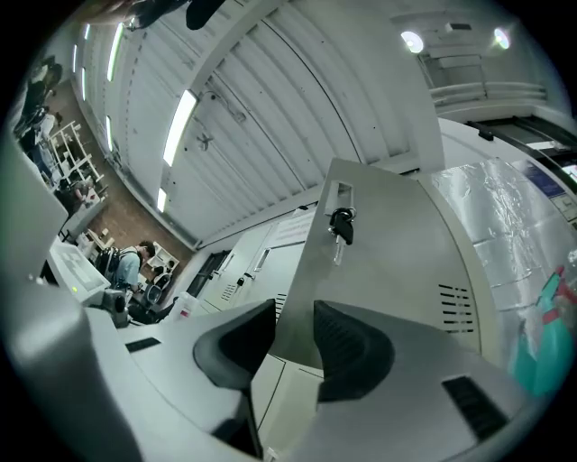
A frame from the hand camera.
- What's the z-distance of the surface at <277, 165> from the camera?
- 1636mm
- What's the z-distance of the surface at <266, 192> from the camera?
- 2006mm
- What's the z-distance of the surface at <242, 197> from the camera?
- 2241mm
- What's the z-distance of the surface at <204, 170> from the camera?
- 2042mm
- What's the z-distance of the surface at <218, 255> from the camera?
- 3701mm
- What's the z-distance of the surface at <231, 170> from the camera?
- 1890mm
